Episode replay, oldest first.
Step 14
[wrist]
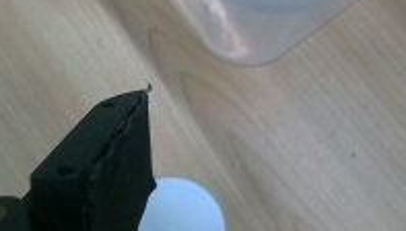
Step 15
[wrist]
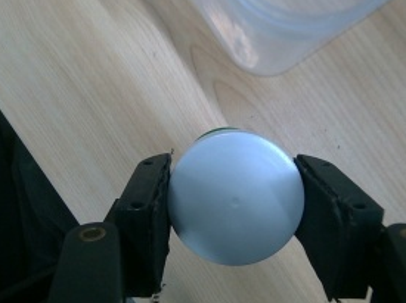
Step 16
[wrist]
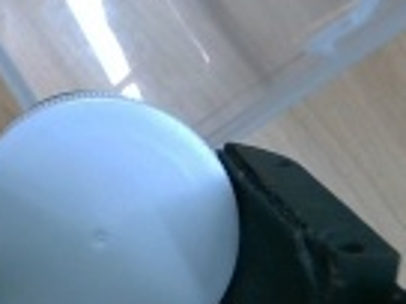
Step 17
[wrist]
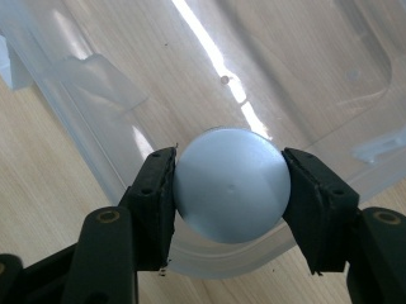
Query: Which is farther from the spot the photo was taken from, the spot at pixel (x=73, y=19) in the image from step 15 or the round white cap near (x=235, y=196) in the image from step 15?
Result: The spot at pixel (x=73, y=19) in the image from step 15 is deeper.
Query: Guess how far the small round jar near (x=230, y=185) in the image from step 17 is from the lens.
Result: Roughly 8.6 cm.
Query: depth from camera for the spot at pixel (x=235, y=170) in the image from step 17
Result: Estimated at 8.6 cm.
